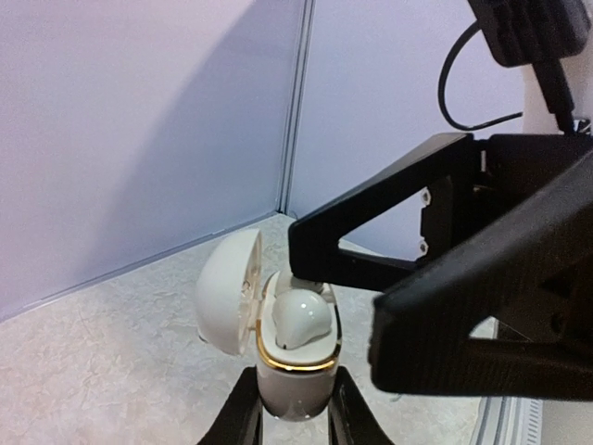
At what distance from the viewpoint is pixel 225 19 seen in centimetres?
63.4

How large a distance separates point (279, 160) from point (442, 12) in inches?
25.95

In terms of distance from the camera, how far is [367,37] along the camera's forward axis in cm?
76.4

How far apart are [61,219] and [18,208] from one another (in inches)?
3.69

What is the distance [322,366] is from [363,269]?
0.116 ft

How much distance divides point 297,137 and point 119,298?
708 mm

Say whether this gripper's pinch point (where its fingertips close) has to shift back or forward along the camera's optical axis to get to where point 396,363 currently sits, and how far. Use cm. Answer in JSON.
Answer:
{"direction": "back", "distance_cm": 5.4}

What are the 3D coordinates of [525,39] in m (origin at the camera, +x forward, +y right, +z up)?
(0.067, 0.070, 0.054)

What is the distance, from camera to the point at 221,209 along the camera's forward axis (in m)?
0.854

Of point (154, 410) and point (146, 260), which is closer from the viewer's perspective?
point (154, 410)

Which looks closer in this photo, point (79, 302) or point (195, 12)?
point (79, 302)

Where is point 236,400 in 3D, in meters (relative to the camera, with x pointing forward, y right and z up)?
(0.072, -0.015, -0.047)

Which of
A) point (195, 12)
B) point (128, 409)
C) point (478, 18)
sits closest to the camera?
point (478, 18)

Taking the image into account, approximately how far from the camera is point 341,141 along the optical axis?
2.953 ft

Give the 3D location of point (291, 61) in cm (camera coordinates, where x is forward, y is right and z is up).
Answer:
(87.9, -0.7, 47.3)

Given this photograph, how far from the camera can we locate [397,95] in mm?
764

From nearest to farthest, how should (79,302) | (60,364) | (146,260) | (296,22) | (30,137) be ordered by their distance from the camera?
(60,364), (30,137), (79,302), (146,260), (296,22)

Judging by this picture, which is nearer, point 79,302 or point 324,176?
point 79,302

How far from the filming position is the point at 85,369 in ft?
1.206

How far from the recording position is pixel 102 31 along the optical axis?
0.428 meters

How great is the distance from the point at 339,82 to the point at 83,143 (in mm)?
687

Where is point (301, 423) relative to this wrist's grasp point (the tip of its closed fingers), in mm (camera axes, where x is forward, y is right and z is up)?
(270, 10, -222)

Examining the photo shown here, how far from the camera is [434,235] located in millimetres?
112

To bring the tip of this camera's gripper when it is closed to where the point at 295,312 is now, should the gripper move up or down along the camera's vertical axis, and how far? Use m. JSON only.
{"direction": "up", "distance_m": 0.029}

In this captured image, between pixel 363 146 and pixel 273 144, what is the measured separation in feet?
0.892

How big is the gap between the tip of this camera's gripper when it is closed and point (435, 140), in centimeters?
9.9

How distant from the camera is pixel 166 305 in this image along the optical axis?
0.544m
